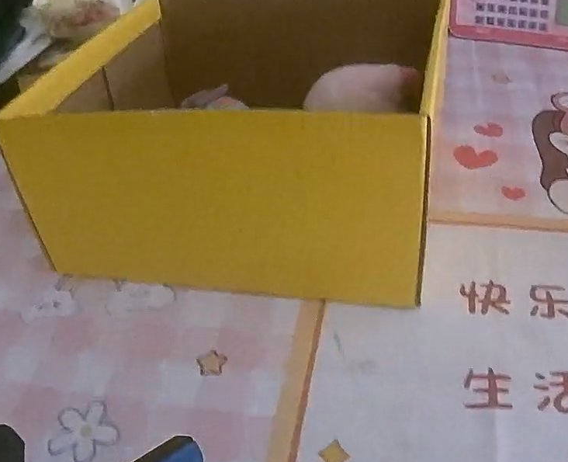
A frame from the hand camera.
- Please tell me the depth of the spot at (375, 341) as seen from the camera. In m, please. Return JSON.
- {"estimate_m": 0.300}
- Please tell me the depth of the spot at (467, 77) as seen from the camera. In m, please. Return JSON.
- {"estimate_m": 0.543}
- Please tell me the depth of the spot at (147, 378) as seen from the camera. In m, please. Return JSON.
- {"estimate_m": 0.299}
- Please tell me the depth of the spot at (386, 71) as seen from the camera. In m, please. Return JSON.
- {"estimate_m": 0.371}
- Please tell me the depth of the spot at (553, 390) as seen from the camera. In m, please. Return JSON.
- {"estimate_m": 0.259}
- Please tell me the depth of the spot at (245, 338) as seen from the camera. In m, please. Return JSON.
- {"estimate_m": 0.311}
